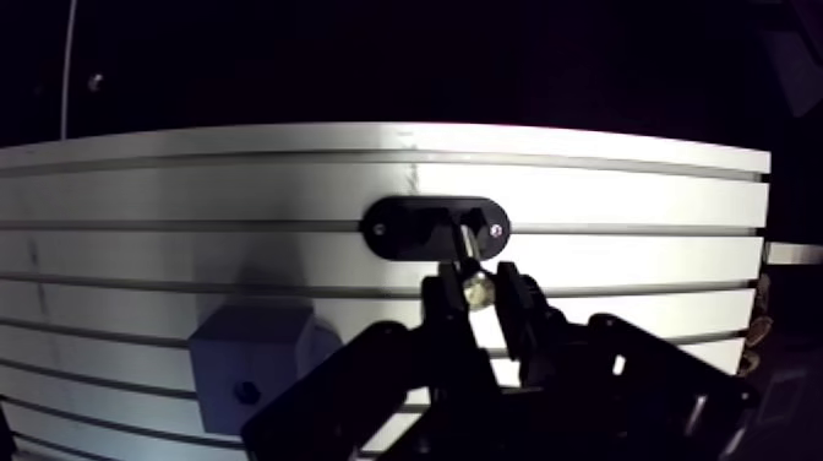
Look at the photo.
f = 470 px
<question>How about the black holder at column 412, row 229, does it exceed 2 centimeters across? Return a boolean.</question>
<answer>true</answer>
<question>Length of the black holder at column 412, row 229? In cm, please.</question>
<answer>~10.7 centimeters</answer>
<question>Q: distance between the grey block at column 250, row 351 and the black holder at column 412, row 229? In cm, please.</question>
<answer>~13.4 centimeters</answer>
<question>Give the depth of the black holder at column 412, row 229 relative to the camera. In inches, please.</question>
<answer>~12.6 inches</answer>
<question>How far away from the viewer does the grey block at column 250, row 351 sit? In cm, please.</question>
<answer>~28.0 centimeters</answer>
